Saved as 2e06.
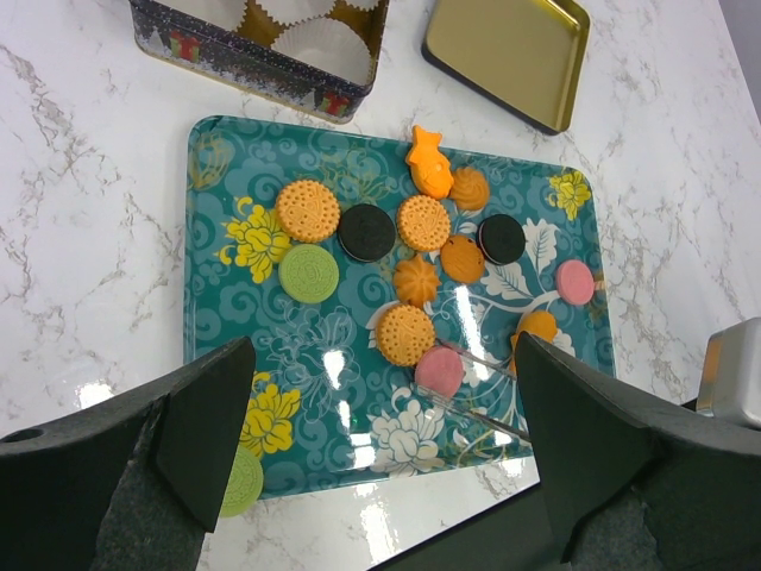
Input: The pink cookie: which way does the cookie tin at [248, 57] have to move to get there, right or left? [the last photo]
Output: Right
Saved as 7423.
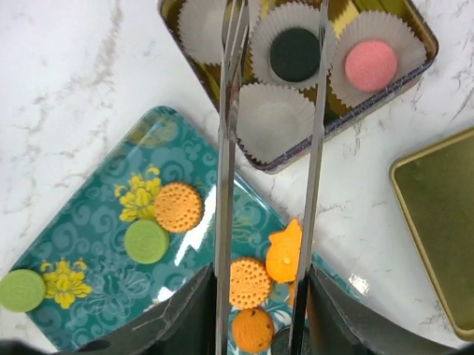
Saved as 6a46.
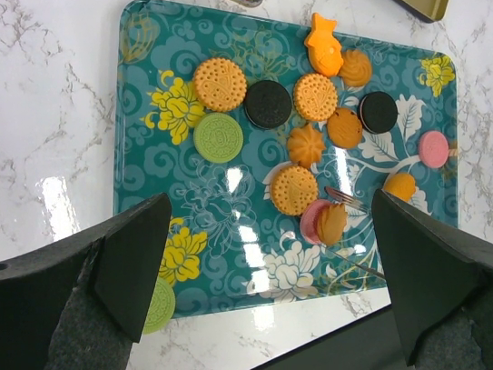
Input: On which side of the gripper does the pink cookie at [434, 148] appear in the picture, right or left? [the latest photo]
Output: Right
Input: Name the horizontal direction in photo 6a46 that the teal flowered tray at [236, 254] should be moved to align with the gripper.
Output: Right
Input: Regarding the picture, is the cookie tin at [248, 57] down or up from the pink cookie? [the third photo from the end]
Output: Up
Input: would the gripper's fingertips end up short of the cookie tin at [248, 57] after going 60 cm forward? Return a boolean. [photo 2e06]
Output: False
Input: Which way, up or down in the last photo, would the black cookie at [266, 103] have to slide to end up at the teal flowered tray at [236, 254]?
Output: Down
